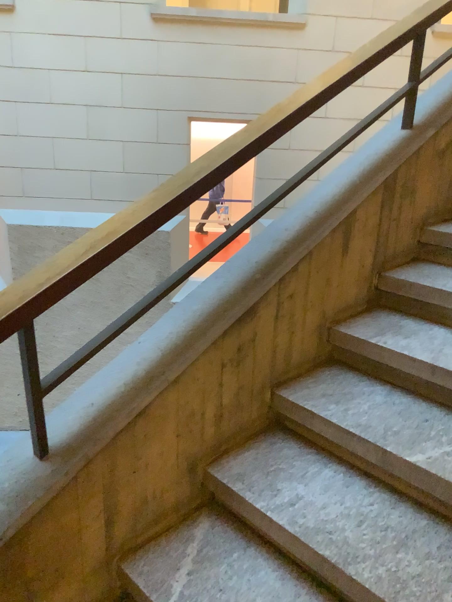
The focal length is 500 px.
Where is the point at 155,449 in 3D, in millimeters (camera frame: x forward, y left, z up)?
(1409, 197, -438)

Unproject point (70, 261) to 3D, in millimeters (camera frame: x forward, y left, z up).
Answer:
(1187, 368, 79)

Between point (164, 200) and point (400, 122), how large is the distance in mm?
1409

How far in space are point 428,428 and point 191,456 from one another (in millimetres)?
734

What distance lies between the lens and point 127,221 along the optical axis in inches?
49.2

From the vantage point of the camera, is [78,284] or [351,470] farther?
[351,470]

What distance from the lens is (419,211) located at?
218cm

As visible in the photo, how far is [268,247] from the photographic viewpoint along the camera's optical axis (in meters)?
1.75

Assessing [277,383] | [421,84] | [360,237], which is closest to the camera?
[277,383]

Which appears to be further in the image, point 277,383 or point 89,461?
point 277,383

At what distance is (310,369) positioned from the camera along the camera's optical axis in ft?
6.13

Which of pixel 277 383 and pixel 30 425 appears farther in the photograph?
pixel 277 383

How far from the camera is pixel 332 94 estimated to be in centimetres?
168

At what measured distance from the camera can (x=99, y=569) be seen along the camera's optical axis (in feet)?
4.51

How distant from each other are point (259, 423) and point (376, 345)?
0.50 m

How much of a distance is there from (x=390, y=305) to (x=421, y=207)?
482mm

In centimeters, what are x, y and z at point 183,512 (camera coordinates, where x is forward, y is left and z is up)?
(155, 13, -68)

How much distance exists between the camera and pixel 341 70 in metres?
1.74

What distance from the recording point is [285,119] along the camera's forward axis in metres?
1.55

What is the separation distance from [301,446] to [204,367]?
0.47 m

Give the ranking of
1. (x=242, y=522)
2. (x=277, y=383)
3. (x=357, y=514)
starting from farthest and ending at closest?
(x=277, y=383)
(x=242, y=522)
(x=357, y=514)

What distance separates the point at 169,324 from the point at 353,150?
3.84ft

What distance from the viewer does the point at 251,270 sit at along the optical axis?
1655mm
